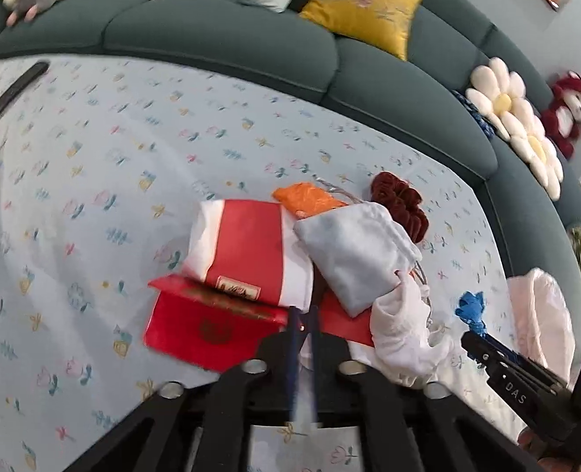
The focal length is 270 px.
Next, the distance between the surface at [355, 406] and the surface at [152, 312]. (in centimetres) Answer: About 15.0 centimeters.
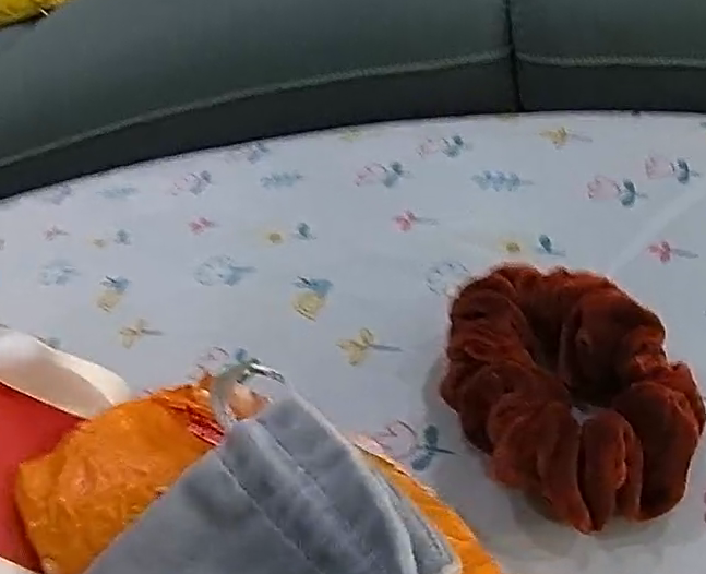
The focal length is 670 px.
Next, the distance between the surface at [583, 430] and the surface at [451, 389]. (in centimetres) Answer: About 4.3 centimeters.
